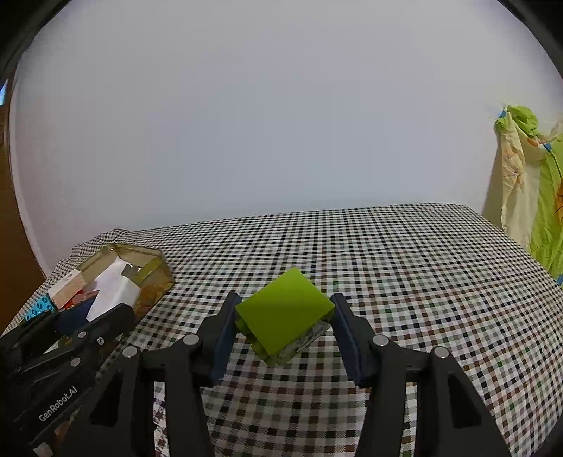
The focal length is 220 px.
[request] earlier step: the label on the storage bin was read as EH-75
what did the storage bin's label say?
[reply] it said EH-75
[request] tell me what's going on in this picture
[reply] two black robot grippers are over a table with a black and white checked cloth, one of them holding a green object, with a box of things off to the left.
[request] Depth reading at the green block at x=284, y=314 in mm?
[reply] 98 millimetres
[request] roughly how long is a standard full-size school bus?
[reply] about 12 metres
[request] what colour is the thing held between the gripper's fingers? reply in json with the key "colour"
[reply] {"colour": "green"}
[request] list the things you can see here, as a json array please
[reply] ["black robot grippers", "green object", "checked tablecloth", "box with items in it", "white object", "green and cream patterned fabric", "plain pale wall"]
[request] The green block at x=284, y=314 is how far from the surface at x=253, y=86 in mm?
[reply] 403 millimetres
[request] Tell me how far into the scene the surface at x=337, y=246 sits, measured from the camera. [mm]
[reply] 332 millimetres
